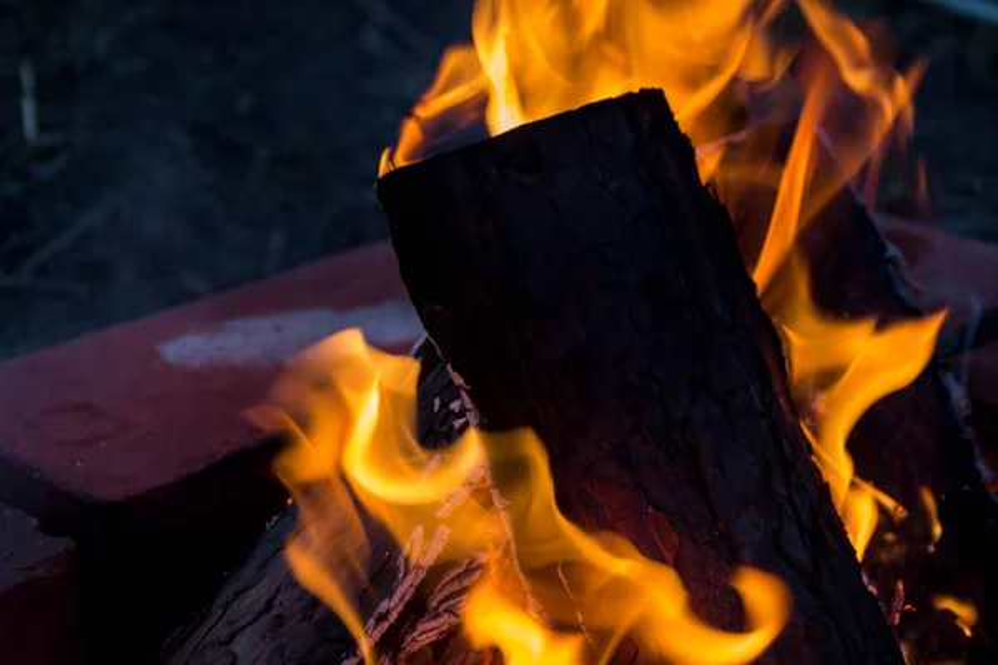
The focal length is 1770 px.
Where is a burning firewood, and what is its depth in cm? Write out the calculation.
Pixel: (632, 356)
Opposite edges: (478, 147), (852, 660)
Size in the image = sqrt((852 - 478)**2 + (660 - 147)**2) = 635 px
Actual size ~ 27.0 cm
Distance from the camera = focal length * actual size / size in the image = 1770 * 27.0 / 635 = 75.3 cm
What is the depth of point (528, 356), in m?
0.751
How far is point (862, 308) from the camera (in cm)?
92.1
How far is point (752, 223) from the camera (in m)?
0.908
